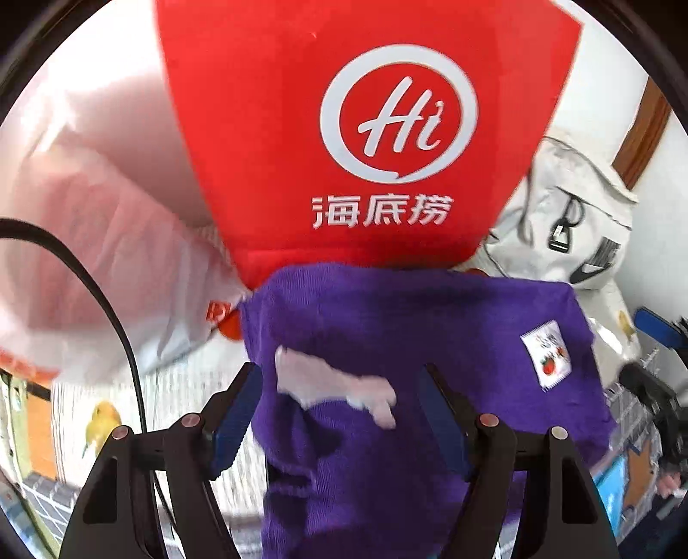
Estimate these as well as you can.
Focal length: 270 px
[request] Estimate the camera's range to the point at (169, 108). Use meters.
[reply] 0.144 m
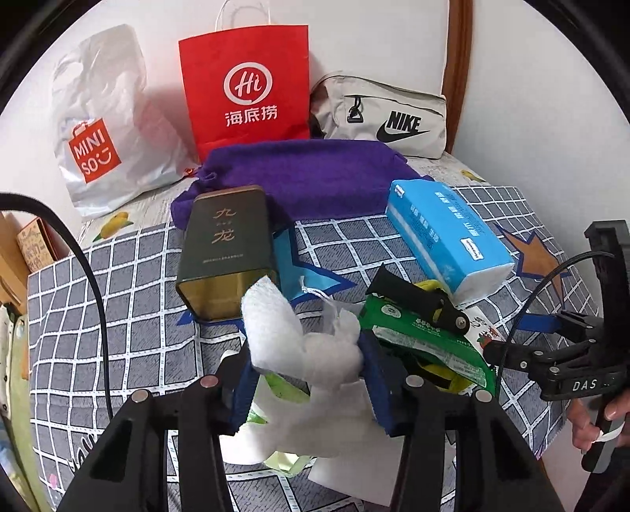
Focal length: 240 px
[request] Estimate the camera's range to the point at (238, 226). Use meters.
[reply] 0.193 m
